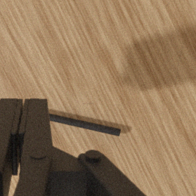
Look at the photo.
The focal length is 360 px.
- How far does the spot at pixel [194, 88] lie from the point of view of this shot (millimeters)? Leave out the unit.
= 158
- For this image, determine the depth of the spot at pixel [74, 1]. (Unit: millimeters) Leave out the unit.
= 157
- Say the depth of the spot at pixel [78, 100]. (Unit: millimeters) Leave out the unit.
= 169
- For this image, determine the depth of the spot at pixel [111, 40]. (Unit: millimeters) Leave out the unit.
= 158
- Is the spot at pixel [112, 27] at less than 90 mm from the camera?
= No.
